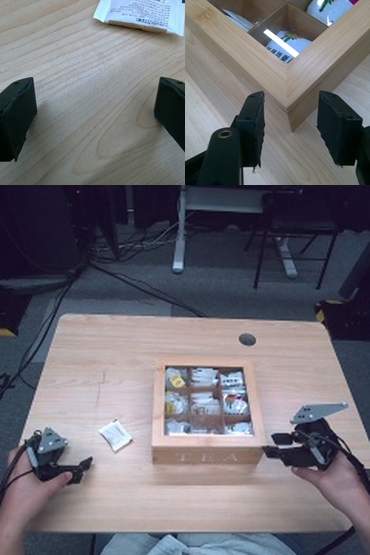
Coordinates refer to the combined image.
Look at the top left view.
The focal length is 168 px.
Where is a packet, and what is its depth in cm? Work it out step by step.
Location: (141, 15)
Opposite edges: (95, 12), (184, 18)
Size in pixels = √((184 − 95)² + (18 − 12)²) = 89 px
Real size ≈ 6.8 cm
Depth = focal length × real size / size in pixels = 168 × 6.8 / 89 = 12.8 cm
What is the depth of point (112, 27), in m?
0.132
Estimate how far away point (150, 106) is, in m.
0.104
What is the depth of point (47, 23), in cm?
13.3
